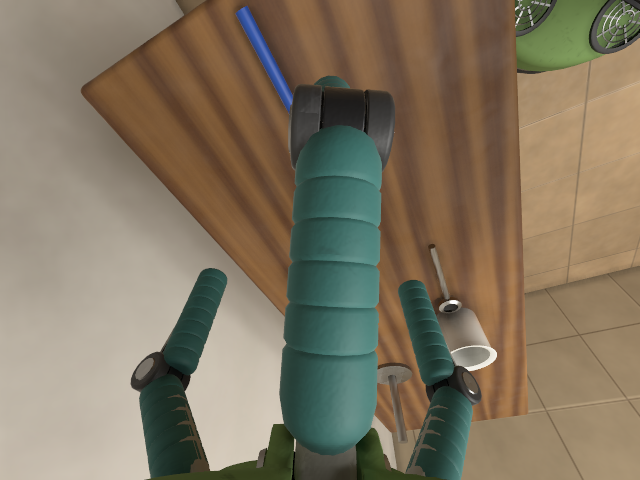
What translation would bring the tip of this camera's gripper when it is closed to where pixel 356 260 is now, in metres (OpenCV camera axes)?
(0.006, 0.004, -0.092)

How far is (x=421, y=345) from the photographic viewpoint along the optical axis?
4.78 inches

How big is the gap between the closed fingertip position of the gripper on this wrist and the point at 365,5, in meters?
0.229

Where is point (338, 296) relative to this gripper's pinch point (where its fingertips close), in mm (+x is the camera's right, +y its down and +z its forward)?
(3, 9, -93)

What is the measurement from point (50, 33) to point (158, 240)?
1.165ft

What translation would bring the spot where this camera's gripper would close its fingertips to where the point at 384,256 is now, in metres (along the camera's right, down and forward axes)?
(0.096, 0.026, 0.299)

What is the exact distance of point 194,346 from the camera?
0.114 meters

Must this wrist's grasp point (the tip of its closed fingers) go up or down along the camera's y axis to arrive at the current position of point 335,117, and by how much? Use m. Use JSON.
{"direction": "up", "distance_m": 0.017}

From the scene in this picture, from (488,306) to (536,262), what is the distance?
4.403ft

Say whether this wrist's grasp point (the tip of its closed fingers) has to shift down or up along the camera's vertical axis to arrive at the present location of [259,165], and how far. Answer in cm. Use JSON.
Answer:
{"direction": "up", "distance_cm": 8.5}

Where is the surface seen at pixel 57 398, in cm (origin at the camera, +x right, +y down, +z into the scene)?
(-28.8, 17.4, 32.1)

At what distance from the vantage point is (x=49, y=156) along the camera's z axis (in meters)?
0.395

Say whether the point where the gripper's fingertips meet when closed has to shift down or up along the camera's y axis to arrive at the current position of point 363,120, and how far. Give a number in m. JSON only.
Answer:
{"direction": "up", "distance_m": 0.017}

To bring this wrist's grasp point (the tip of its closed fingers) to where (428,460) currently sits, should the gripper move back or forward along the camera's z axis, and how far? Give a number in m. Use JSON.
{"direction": "back", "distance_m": 0.049}

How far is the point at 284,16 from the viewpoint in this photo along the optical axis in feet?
0.820

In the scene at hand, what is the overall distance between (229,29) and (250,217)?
8.01 inches

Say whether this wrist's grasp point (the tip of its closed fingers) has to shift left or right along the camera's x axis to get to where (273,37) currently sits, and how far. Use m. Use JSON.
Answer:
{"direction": "left", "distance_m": 0.040}

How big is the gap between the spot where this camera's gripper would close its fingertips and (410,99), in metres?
0.231

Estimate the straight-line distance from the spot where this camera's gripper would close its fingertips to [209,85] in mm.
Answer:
240

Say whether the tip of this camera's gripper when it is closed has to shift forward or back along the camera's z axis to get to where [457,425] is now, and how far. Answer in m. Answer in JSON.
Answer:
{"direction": "back", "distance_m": 0.037}
